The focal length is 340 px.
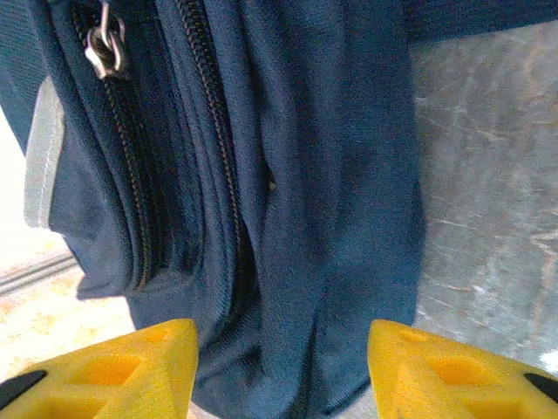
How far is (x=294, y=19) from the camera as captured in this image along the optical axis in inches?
3.69

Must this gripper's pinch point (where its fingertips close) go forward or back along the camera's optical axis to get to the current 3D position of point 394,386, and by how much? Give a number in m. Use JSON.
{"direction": "back", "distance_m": 0.020}

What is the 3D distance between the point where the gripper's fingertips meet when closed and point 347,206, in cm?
4.7

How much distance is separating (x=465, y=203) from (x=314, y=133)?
77mm

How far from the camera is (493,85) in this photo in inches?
4.58

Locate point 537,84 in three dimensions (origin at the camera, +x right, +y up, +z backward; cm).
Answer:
(8.1, 3.9, -10.8)

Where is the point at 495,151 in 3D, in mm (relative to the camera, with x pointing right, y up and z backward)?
(77, 20, -123)

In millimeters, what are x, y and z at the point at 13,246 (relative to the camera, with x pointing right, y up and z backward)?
(-577, -85, -723)

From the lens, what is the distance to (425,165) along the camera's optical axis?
0.474 ft

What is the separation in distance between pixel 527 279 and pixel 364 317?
2.52 inches

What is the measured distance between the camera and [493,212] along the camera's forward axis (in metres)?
0.131

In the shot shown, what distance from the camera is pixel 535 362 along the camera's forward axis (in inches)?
5.46

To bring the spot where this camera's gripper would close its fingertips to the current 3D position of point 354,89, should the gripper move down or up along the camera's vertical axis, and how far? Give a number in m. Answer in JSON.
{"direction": "up", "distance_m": 0.071}

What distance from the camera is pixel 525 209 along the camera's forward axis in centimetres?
12.2

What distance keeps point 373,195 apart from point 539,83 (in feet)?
0.204

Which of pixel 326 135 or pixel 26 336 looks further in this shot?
pixel 26 336

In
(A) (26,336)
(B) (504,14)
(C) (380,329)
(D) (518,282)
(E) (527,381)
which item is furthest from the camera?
(A) (26,336)

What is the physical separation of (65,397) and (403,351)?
6.4 cm

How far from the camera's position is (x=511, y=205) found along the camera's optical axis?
125 mm

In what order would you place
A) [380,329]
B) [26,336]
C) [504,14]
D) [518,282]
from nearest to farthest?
[380,329]
[504,14]
[518,282]
[26,336]

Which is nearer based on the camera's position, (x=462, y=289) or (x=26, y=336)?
(x=462, y=289)

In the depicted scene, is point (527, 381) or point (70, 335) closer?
point (527, 381)

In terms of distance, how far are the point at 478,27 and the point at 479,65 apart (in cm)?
1.3

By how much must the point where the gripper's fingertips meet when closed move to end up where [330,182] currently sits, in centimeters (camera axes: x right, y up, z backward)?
(1.4, 4.2, -1.1)

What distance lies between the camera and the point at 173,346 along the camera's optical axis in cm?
7.5

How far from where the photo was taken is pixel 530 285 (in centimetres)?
13.0
